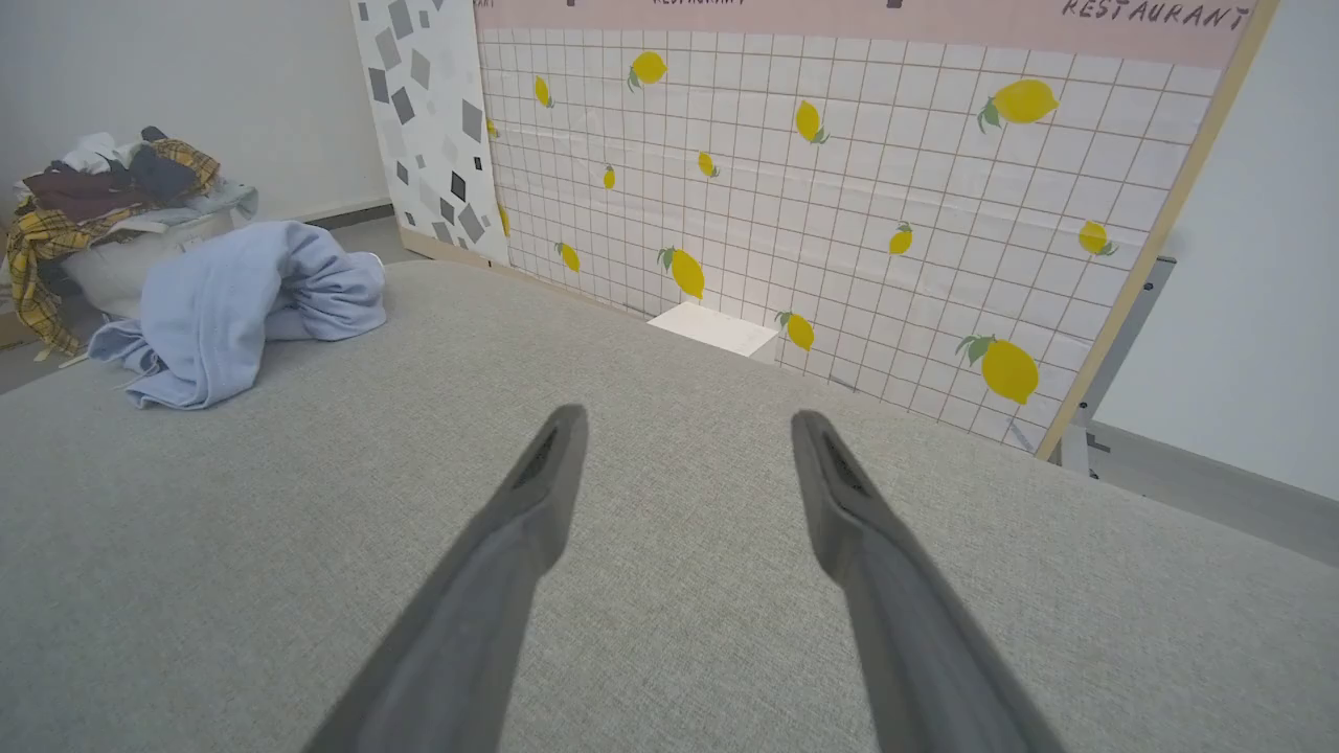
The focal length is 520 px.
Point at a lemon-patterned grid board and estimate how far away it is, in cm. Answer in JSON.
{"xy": [917, 238], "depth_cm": 70.8}
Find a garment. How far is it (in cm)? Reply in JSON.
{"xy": [267, 283], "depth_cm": 36.2}
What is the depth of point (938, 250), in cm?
69.7
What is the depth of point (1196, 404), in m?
0.723
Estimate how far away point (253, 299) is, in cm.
35.8
